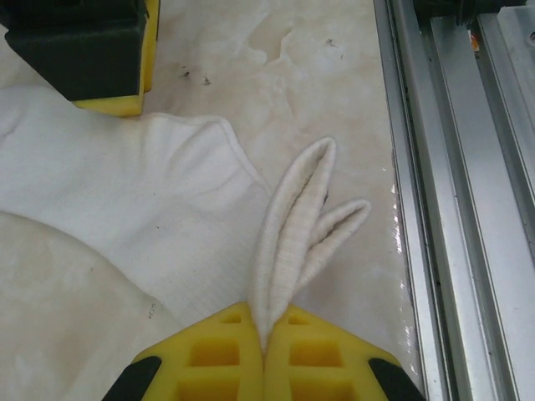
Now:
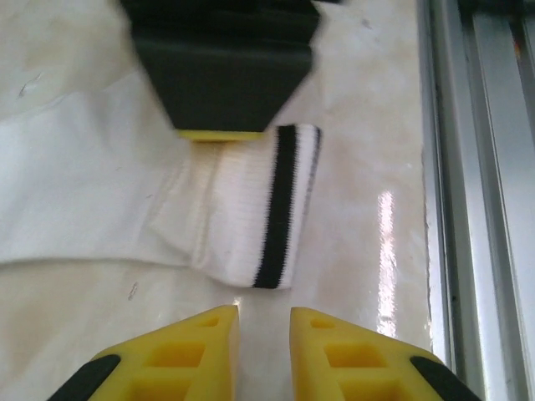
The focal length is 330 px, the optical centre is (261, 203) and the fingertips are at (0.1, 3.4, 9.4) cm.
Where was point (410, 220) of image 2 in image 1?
[387, 218]
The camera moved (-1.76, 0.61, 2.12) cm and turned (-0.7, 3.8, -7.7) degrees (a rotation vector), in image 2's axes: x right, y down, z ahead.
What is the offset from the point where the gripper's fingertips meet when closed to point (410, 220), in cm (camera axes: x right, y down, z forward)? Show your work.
Same point in image 1: (387, 218)
Lens distortion: small
With the camera's turn undone = (387, 218) rotated by (0.7, -3.8, 7.7) degrees = (360, 229)
Parallax in x = 360 - 410 = -50 px
Pixels from centre = 360 - 261 = 99 px
Depth = (focal length × move right - pixels from centre × move ahead) / parallax = (330 × (-1.76) - 99 × 2.12) / (-50) = (-580.8 - 209.88) / (-50) = -790.68 / (-50) = 15.8 cm
Right of the camera = (x - centre x) × depth / focal length = (410 - 261) × 15.8 / 330 = 7.1 cm
Down from the camera = (y - centre y) × depth / focal length = (220 - 203) × 15.8 / 330 = 0.8 cm
Offset = (right, down, depth) - fingertips = (7.1, 0.8, 15.8) - (0.1, 3.4, 9.4) = (7.0, -2.6, 6.4) cm
Is that point where the fingertips would close? no
